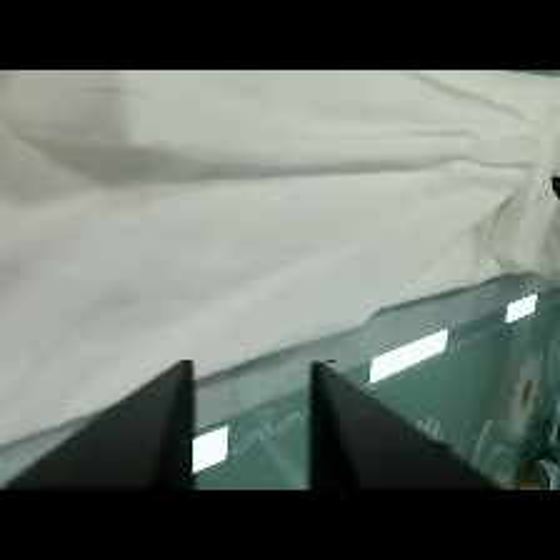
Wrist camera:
<question>The point at <183, 201> is how far from the camera? (in centimeters) Use a full sentence.</question>
<answer>The point at <183, 201> is at a depth of 24.5 cm.</answer>
<question>Can you measure the point at <148, 153> to the point at <203, 128>? (in centimeters) Use a full sentence.</question>
<answer>From the point at <148, 153> to the point at <203, 128> it is 3.0 cm.</answer>
<question>Give me the range from the camera to the point at <203, 128>. (in centimeters) Use a full sentence.</question>
<answer>Judging by eye, the point at <203, 128> is 24.6 cm from the camera.</answer>
